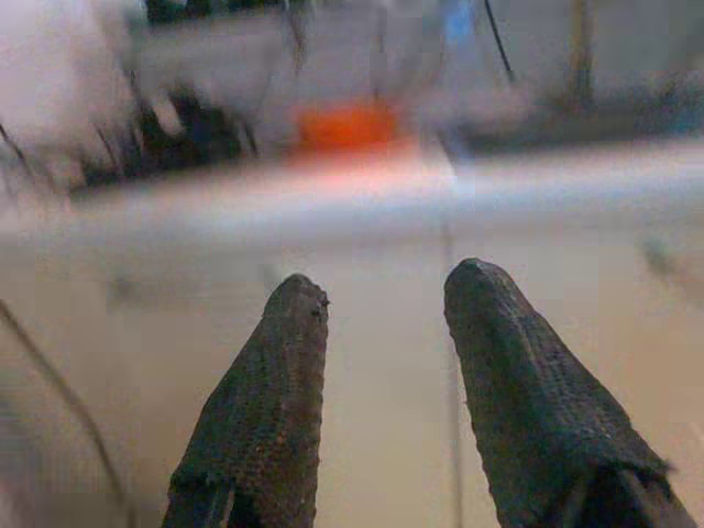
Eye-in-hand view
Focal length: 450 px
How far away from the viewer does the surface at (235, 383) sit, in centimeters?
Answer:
6.7 centimeters.
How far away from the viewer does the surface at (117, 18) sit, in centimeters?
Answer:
81.3 centimeters.
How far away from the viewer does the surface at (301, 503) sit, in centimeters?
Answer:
6.5 centimeters.
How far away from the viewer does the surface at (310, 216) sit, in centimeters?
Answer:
46.7 centimeters.
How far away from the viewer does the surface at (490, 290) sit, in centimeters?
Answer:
8.3 centimeters.
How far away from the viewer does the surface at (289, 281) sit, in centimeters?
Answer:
9.8 centimeters.
